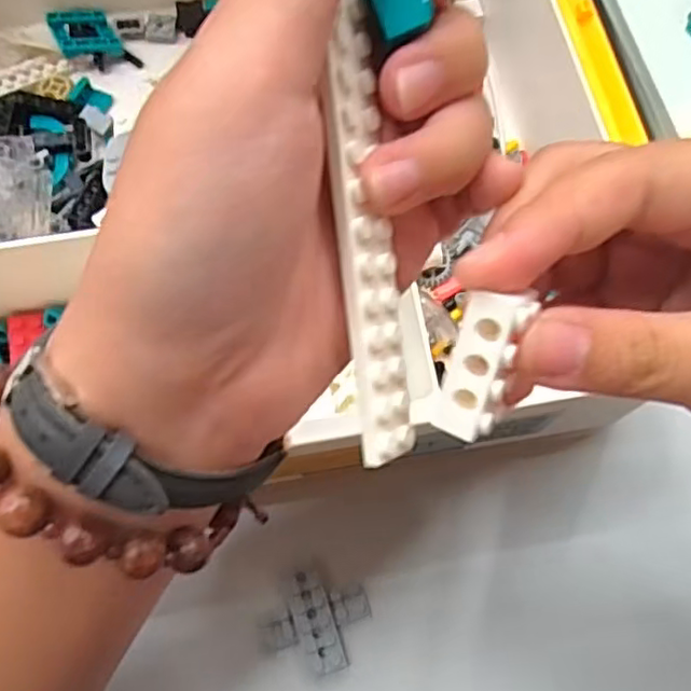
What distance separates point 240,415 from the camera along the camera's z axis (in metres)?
0.137

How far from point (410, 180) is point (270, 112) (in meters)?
0.040

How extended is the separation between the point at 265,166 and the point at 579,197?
6.2 cm

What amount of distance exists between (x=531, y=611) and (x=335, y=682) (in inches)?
3.59

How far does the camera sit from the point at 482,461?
1.017 ft

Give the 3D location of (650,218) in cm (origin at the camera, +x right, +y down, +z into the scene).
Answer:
(6.3, -2.6, 13.8)

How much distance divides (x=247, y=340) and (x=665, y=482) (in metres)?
0.250

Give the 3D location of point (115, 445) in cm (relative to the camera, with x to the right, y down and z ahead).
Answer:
(-4.3, 1.9, 12.7)

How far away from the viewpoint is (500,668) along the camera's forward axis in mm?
286

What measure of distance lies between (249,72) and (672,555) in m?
0.285

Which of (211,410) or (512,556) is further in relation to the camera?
(512,556)

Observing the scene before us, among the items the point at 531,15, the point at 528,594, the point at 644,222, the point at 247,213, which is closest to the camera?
the point at 247,213

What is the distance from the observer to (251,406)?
0.448 ft

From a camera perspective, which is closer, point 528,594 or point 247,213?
point 247,213

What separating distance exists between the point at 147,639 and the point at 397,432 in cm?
19.4

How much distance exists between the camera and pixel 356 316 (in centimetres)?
14.4

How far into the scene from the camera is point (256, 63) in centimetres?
11.3

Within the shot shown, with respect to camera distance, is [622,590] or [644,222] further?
[622,590]

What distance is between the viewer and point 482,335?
5.30 inches

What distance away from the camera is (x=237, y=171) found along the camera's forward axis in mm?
113

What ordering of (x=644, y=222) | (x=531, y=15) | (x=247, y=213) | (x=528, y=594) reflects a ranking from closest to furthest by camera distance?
(x=247, y=213) → (x=644, y=222) → (x=528, y=594) → (x=531, y=15)

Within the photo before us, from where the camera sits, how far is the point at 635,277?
17.3cm

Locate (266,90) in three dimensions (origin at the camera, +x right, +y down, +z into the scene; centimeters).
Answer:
(-1.3, -4.3, 11.3)
